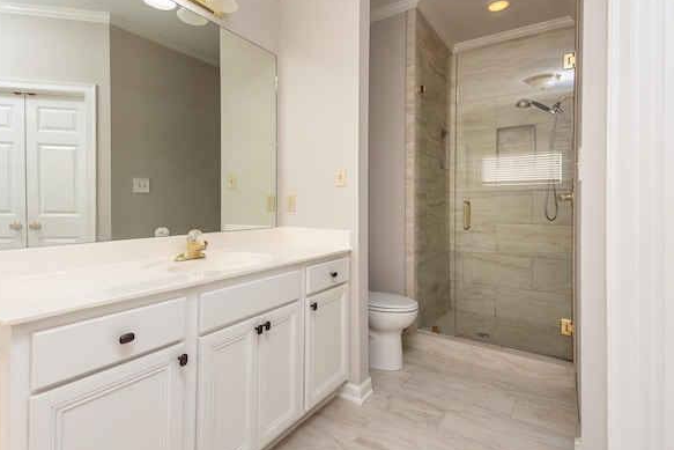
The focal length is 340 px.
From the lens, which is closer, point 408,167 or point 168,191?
point 168,191

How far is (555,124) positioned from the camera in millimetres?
2967

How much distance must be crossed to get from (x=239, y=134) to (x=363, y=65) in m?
0.80

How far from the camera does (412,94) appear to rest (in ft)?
8.53

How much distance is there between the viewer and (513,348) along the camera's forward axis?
236 cm

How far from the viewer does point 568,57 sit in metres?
2.14

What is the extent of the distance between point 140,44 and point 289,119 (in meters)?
0.86

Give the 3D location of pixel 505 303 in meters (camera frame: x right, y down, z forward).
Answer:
(1.58, 0.73, 3.21)

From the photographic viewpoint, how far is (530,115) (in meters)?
3.05

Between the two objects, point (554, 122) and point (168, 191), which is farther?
point (554, 122)

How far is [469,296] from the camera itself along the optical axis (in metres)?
3.35

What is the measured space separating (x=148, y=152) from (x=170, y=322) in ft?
2.84

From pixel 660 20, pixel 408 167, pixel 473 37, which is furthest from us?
pixel 473 37

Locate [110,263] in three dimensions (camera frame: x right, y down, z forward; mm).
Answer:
(-898, 150, 1340)

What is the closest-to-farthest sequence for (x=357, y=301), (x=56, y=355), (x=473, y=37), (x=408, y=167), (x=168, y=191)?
(x=56, y=355)
(x=168, y=191)
(x=357, y=301)
(x=408, y=167)
(x=473, y=37)

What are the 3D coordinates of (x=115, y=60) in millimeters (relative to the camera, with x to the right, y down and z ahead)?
(-904, -668, 1369)

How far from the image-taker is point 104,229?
1.33m

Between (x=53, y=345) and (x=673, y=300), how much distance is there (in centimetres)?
158

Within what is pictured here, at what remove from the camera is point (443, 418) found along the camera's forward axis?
177 centimetres

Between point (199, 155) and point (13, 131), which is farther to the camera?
point (199, 155)

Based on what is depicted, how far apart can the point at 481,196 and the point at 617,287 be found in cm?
239

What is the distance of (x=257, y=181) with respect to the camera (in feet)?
6.67

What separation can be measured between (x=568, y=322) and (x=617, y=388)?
1711 mm
